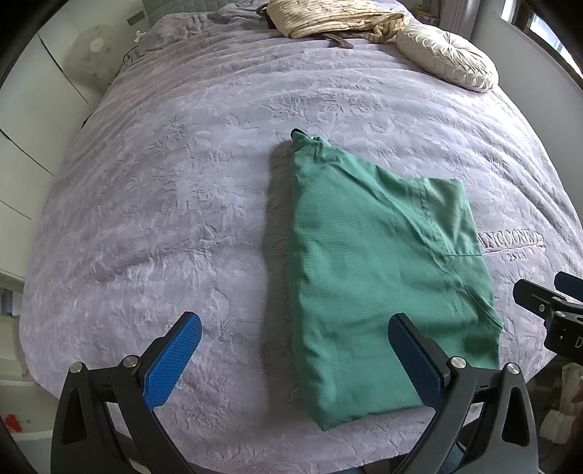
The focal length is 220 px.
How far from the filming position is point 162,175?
339 mm

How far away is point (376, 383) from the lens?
0.593 ft

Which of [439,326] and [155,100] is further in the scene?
[155,100]

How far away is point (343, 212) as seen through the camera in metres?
0.25

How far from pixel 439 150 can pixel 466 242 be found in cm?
19.5

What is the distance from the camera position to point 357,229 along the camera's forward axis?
24.3cm

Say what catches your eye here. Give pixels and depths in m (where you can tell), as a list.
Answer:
- lilac bedspread (175, 189): 0.325 m
- round cream cushion (446, 59)
- green garment (379, 270): 0.228 m

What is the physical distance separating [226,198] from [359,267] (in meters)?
0.21

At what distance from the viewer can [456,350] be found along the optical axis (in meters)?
0.20

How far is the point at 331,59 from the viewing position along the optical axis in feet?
1.42

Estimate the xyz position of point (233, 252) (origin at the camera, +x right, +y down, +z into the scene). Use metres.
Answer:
(-0.080, 0.008, 0.289)

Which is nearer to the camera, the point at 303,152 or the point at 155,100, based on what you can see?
the point at 303,152

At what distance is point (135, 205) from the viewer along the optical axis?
323 millimetres

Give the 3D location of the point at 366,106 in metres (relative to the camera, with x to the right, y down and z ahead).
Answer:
(0.141, -0.273, 0.356)

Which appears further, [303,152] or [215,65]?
[215,65]

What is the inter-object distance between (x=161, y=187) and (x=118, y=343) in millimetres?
267

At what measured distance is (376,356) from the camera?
0.20m

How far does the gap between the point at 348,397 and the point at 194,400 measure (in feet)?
0.63
